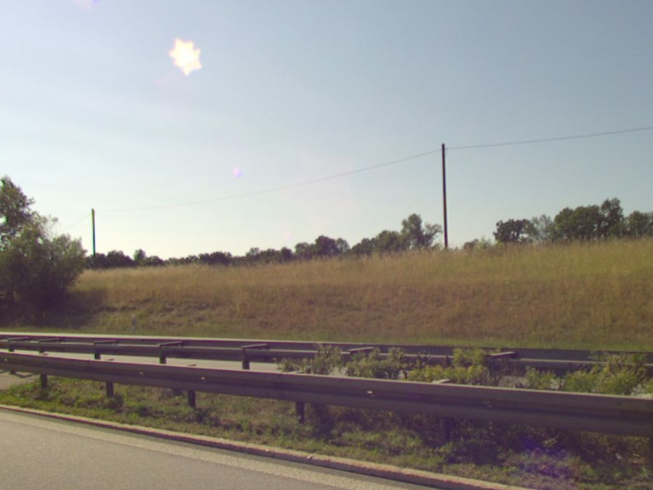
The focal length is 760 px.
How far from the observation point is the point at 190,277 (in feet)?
179

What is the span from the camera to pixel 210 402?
1035 cm

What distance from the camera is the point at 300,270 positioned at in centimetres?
4625

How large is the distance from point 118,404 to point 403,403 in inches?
208

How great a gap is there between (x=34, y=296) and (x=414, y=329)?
30.9 metres

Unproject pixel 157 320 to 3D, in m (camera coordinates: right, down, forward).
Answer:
(-9.53, 4.17, 43.06)

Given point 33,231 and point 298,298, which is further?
point 33,231

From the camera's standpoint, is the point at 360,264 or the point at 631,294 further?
the point at 360,264

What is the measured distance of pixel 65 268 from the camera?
53511 mm

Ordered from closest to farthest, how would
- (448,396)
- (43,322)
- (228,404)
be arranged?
(448,396) → (228,404) → (43,322)

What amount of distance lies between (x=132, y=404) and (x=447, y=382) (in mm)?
5283

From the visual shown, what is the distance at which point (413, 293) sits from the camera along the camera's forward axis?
33526 mm

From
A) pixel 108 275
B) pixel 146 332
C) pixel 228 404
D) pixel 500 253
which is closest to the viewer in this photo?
pixel 228 404

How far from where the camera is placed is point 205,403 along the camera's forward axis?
10317 millimetres

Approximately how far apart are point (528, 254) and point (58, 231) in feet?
109

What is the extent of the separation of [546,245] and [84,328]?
27684mm

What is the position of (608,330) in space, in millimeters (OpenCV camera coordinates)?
(9247, 2734, 24722)

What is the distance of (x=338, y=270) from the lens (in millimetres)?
44223

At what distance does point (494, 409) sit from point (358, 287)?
29.8 metres

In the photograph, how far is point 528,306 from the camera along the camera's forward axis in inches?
1114

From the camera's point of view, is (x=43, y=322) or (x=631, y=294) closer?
(x=631, y=294)

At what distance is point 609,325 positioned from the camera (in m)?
24.8

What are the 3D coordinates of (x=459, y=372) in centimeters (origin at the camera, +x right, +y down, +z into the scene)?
(137, 127, 778)
